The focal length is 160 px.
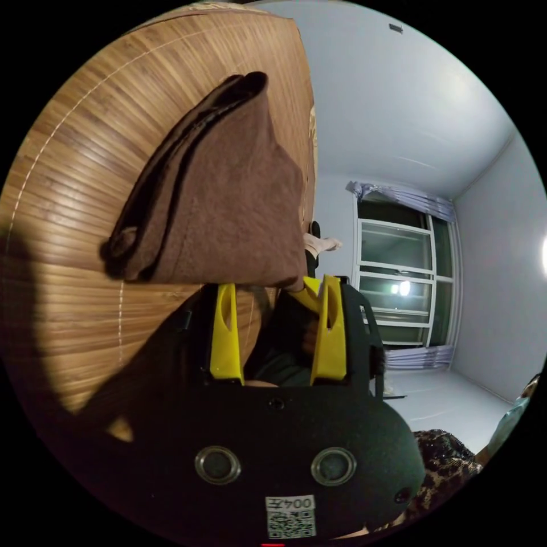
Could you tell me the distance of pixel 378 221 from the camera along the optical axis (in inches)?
103.70

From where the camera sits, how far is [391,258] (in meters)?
2.61

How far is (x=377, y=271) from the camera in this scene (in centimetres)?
263.3

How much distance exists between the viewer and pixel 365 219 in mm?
2641

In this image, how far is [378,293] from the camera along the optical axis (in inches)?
100.95

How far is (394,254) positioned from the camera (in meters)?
2.57

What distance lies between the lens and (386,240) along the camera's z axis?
2624mm

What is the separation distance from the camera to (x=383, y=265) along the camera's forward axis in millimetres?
2625

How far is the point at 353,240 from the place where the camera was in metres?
2.64
